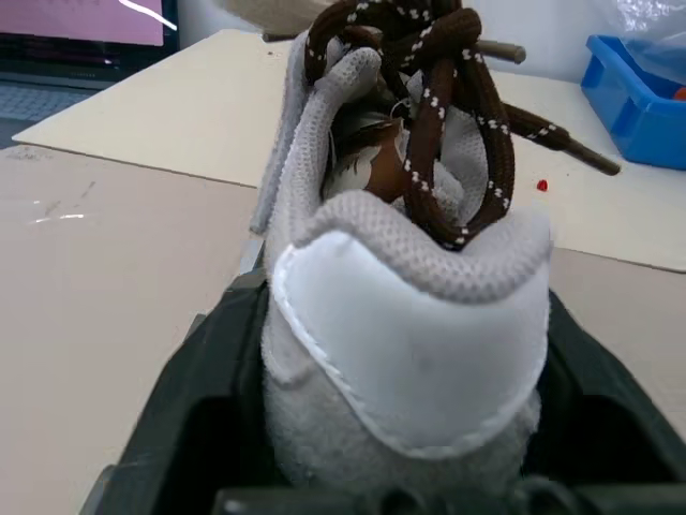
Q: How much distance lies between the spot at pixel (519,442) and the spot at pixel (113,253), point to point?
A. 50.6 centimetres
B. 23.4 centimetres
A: B
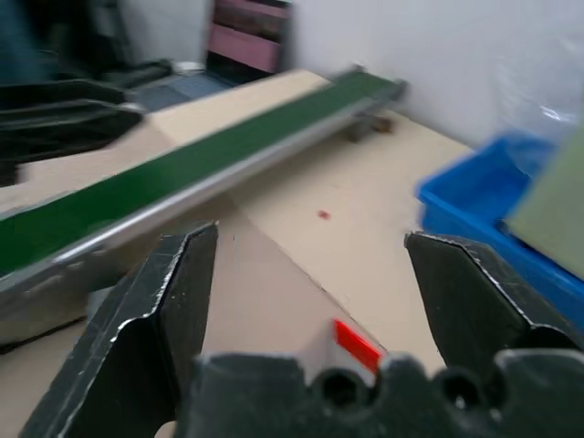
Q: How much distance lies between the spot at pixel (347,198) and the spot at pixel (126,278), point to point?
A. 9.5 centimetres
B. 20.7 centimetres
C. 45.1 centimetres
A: C
